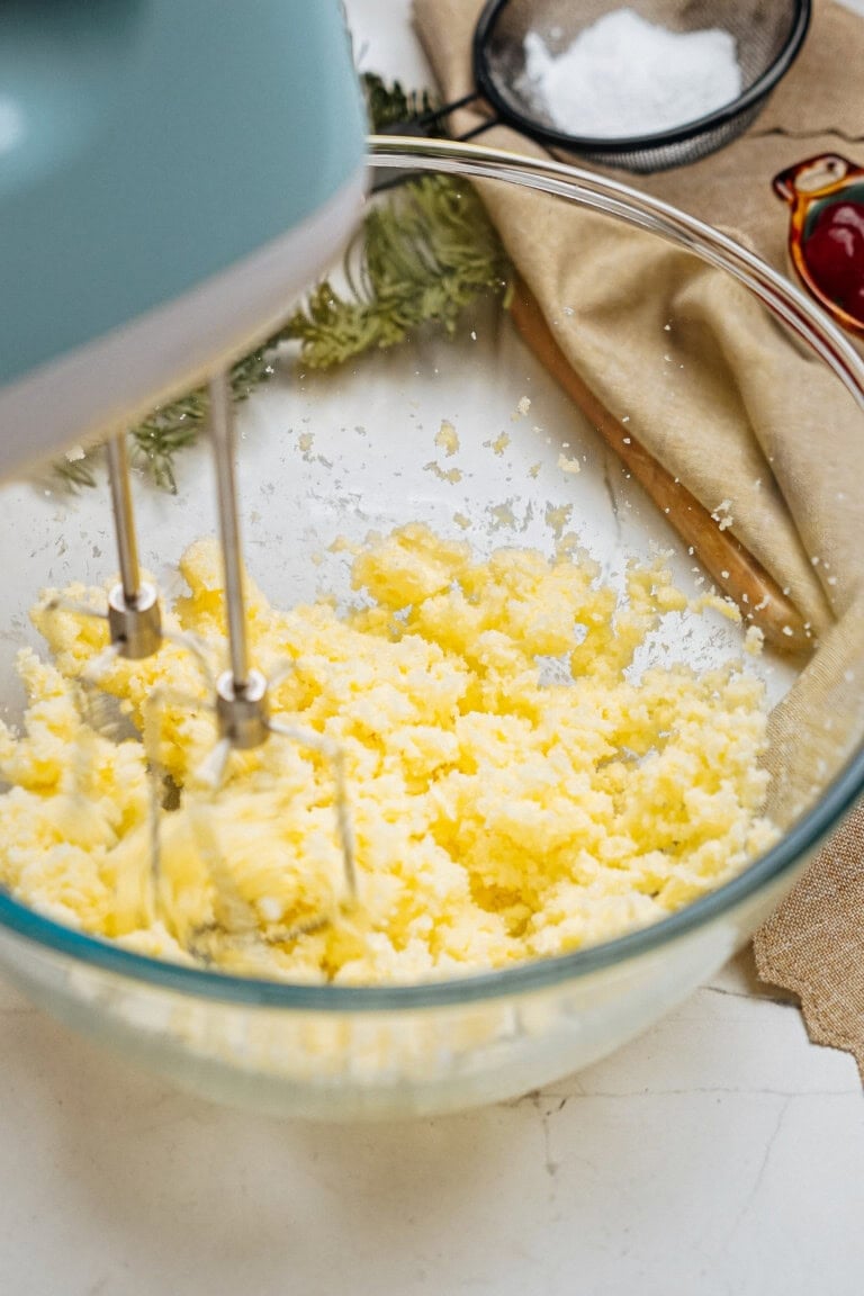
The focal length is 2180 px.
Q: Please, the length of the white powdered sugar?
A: about 83 mm
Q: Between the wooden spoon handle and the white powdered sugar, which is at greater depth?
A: the white powdered sugar
